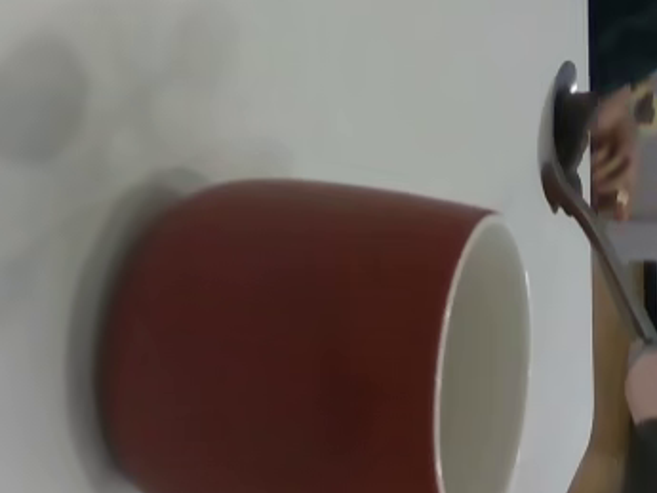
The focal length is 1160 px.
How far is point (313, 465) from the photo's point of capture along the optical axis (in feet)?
0.847

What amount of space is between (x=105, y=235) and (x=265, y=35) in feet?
0.350

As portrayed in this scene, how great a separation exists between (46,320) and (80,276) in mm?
16

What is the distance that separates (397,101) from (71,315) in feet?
0.752

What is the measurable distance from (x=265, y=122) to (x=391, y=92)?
11.2cm

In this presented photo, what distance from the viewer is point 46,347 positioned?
274mm

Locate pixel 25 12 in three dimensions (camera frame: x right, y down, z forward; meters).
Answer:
(-0.069, -0.053, 0.264)

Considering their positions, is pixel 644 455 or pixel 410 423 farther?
pixel 410 423

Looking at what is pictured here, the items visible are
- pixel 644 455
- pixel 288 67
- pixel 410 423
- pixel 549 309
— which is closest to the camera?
pixel 644 455

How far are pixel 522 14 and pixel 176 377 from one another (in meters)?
0.441

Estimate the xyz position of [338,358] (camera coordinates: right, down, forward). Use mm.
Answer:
(2, 25, 255)

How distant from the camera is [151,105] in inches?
12.27

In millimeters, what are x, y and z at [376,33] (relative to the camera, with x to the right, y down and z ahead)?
(19, -83, 455)

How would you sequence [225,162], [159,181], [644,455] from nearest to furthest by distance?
[644,455]
[159,181]
[225,162]

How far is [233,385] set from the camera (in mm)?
263

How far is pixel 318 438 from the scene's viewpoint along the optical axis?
0.256m

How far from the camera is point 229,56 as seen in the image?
0.349 meters

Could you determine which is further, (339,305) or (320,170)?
(320,170)

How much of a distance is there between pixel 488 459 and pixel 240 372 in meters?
0.084

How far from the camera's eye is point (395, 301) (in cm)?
25.6

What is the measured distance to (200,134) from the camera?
33.5 cm

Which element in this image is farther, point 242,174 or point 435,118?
point 435,118

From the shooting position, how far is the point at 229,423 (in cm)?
26.5
